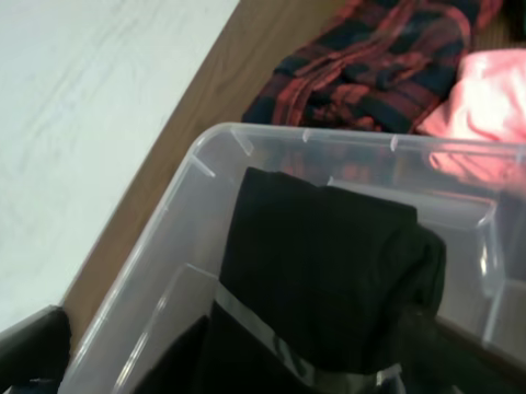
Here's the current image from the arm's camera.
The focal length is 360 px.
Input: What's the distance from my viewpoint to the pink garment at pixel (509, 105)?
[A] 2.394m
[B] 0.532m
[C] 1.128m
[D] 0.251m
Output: [D]
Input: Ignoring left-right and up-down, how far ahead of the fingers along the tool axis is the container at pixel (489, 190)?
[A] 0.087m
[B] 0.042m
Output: [A]
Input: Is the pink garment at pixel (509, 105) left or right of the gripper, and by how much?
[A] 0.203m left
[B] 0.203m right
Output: [B]
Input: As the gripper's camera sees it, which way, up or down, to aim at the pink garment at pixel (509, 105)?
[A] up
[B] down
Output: [A]
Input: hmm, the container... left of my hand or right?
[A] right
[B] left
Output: [A]
